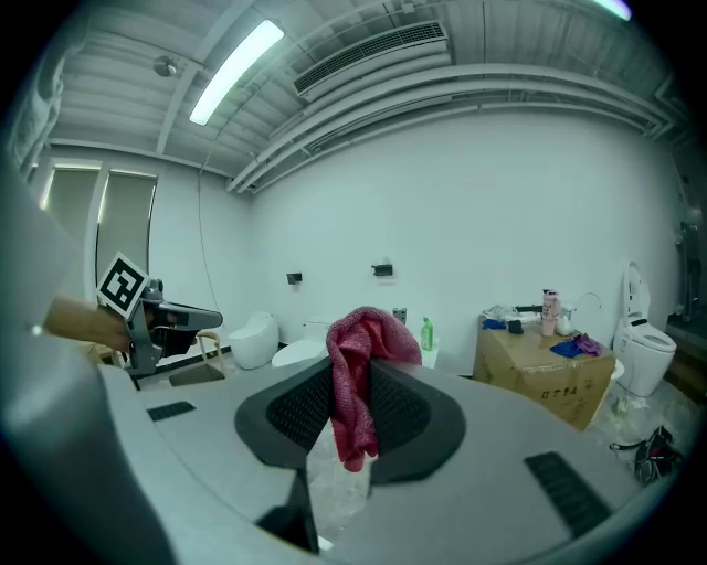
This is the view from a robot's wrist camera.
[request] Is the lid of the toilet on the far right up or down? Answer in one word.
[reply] Up
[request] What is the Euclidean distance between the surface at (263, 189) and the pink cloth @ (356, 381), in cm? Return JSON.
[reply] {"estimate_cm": 288}
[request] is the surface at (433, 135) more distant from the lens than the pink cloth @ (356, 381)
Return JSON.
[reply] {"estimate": true}
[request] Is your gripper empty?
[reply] No, it's holding a cloth.
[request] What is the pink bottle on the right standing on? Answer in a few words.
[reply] A cardboard box
